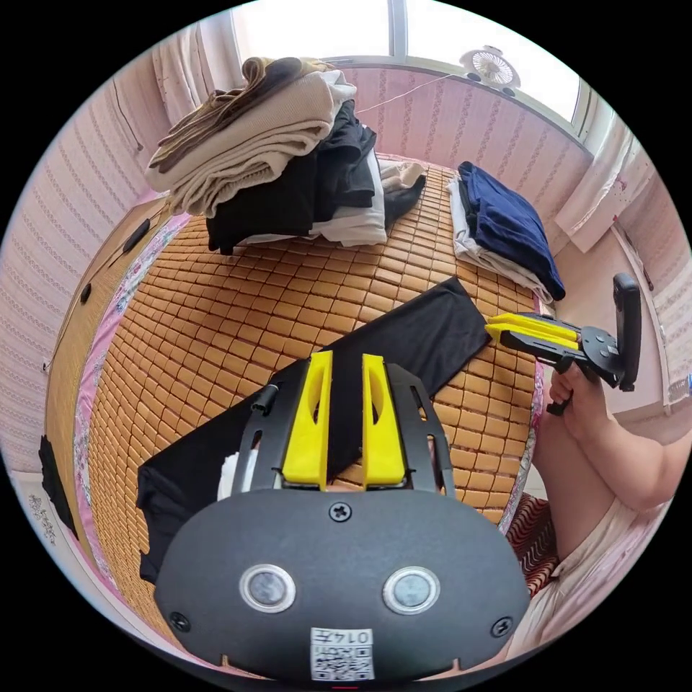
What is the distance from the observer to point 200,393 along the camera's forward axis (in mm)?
282

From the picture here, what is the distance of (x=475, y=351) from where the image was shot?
0.890ft

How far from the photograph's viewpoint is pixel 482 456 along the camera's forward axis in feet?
0.739

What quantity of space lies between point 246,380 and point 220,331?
0.111m

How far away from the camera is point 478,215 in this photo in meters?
0.273

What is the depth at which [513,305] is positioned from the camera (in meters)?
0.301

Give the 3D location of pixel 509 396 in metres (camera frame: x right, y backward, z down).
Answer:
(0.248, -0.249, 0.067)

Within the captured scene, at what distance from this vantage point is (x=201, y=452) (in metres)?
0.238

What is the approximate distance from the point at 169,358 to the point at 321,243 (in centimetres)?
38.2

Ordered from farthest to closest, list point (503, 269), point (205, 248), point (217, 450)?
point (205, 248) → point (503, 269) → point (217, 450)

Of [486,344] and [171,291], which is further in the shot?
[171,291]

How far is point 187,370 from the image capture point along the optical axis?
296 mm

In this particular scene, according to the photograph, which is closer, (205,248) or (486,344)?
(486,344)

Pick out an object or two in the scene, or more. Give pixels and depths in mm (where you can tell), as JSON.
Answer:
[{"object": "woven bamboo mat", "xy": [238, 316], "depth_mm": 325}, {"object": "black long-sleeve shirt", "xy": [404, 346]}]

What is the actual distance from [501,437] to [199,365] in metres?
0.498

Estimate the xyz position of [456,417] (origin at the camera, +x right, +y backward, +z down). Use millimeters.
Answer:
(148, -247, 89)

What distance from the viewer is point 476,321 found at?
28.8cm

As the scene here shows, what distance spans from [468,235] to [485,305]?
0.144m
